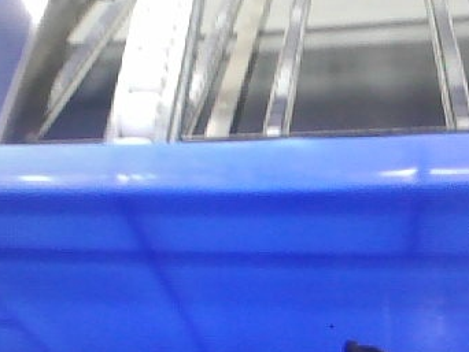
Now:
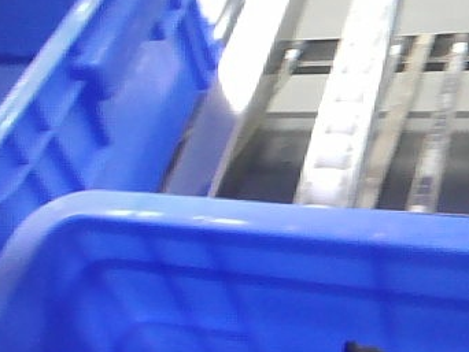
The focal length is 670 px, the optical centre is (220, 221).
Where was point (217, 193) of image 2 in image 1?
[4, 135]
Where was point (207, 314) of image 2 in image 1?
out of view
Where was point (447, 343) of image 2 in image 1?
[247, 304]
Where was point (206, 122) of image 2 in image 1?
out of view
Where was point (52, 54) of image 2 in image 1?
out of view
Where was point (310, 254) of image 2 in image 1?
[41, 213]
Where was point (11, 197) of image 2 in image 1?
out of view
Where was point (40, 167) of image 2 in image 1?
out of view
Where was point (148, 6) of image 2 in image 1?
out of view
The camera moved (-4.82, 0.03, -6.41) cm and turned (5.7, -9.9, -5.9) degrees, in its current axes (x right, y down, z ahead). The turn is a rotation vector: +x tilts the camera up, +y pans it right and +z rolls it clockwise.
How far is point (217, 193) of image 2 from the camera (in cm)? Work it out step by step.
In image 1: (4, 135)
Lens distortion: small
Without the rotation = (4, 135) rotated by (-5.7, 9.9, 5.9) degrees = (133, 189)
Parallax in x = 133 - 217 = -84 px
Pixels from centre = 133 - 220 = -87 px
Depth = (focal length * move right - pixels from centre * move ahead) / parallax = (670 * (-4.82) - (-87) * (-6.41)) / (-84) = (-3229.4 - 557.67) / (-84) = -3787.07 / (-84) = 45.1 cm
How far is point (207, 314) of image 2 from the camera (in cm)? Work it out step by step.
In image 1: out of view, so can't triangulate
Estimated depth ~ 30.0 cm
